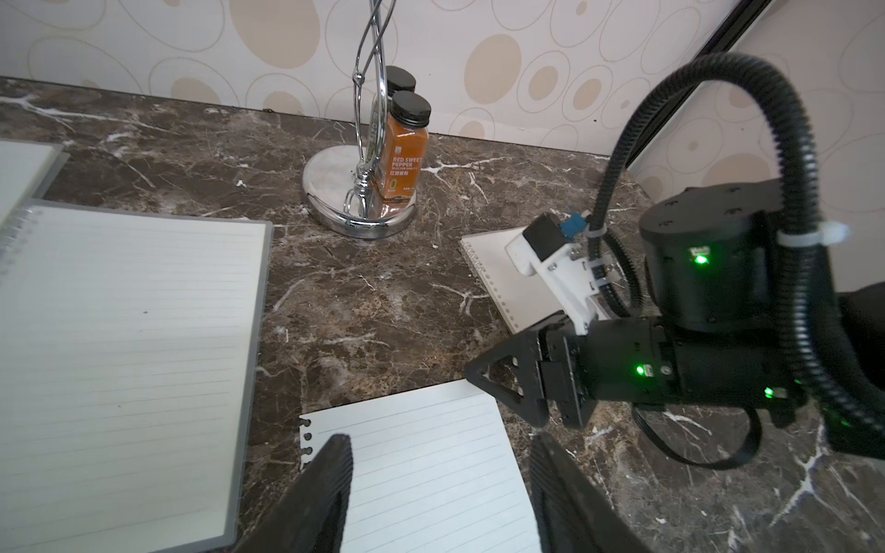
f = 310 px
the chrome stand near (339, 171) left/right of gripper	left
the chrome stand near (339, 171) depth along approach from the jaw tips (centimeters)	34
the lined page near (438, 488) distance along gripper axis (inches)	3
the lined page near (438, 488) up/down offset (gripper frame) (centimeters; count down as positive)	17
